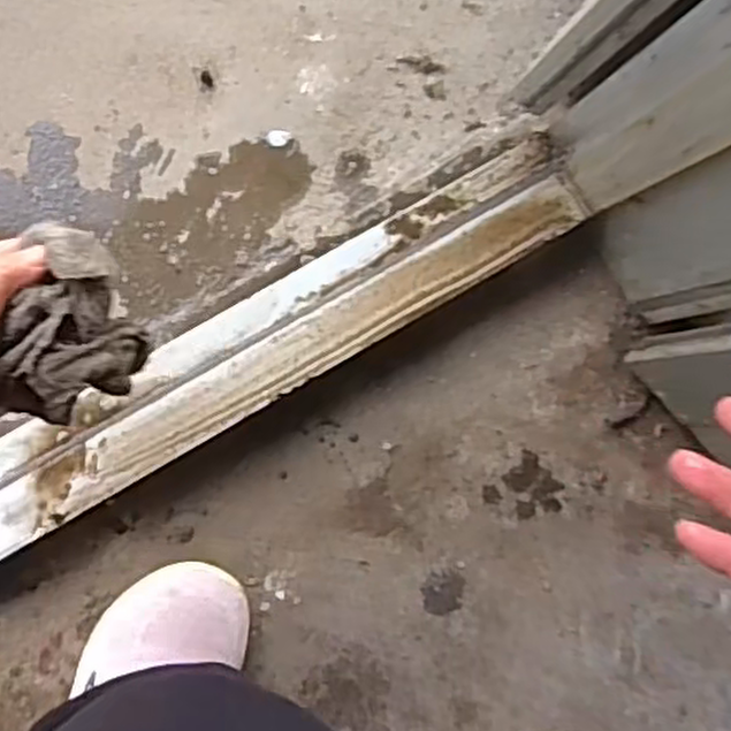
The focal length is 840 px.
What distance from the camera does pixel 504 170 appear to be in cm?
69.1

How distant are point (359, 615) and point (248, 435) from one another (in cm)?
16.0

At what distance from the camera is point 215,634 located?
1.995ft

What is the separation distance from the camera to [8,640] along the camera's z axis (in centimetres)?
62.1

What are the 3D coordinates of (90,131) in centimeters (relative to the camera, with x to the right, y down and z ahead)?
(-26.2, -22.2, 74.8)

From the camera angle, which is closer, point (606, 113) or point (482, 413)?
point (606, 113)

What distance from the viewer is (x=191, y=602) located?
0.609 m

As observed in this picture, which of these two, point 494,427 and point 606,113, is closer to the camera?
point 606,113

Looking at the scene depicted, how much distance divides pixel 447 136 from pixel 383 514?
37.6cm

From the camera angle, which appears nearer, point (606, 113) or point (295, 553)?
point (606, 113)

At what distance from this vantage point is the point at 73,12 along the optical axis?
0.761 m

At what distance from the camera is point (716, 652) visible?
29.15 inches

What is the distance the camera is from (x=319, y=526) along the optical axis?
0.676 metres

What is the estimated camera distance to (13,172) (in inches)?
28.70

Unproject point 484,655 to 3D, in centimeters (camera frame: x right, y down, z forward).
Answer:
(8.3, 21.9, 70.1)

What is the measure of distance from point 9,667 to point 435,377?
39.7cm

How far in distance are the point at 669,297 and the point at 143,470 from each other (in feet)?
1.385

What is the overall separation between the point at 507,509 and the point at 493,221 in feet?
0.746

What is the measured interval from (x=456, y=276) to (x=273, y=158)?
0.237m

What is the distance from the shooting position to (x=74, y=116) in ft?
2.453

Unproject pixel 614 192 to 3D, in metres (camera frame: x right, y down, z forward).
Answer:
(0.176, -0.130, 0.649)
